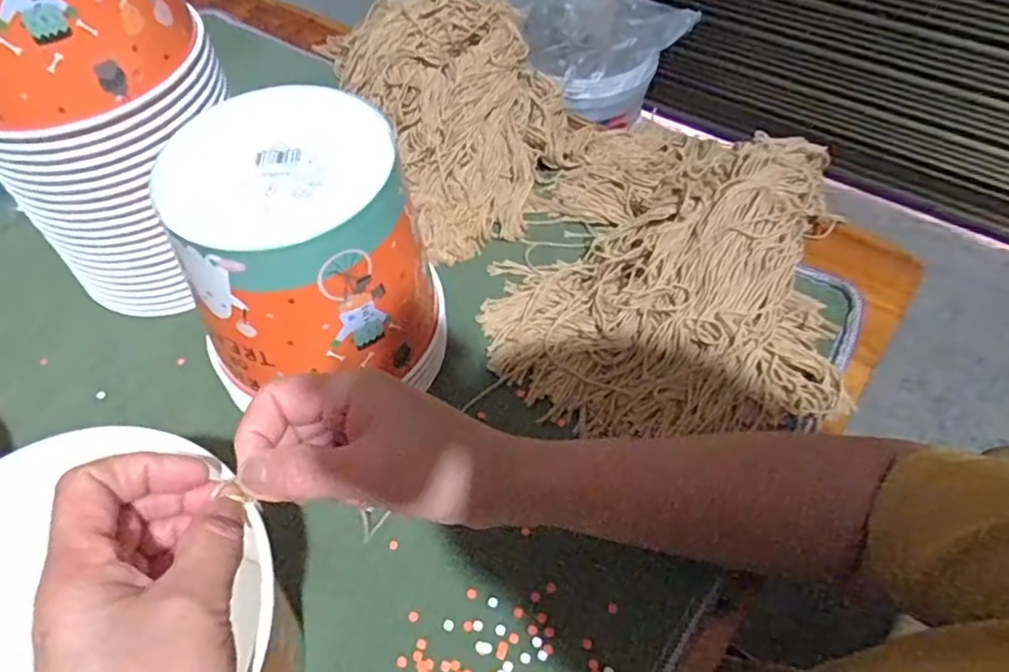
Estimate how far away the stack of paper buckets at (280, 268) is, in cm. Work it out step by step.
Edges: (248, 91), (335, 371)
Actual size: about 18.4 cm
Apparent size = sqrt((335 - 248)^2 + (371 - 91)^2) = 293 px
Focal length: about 650 px
Depth = focal length * actual size / apparent size = 650 * 18.4 / 293 = 40.8 cm
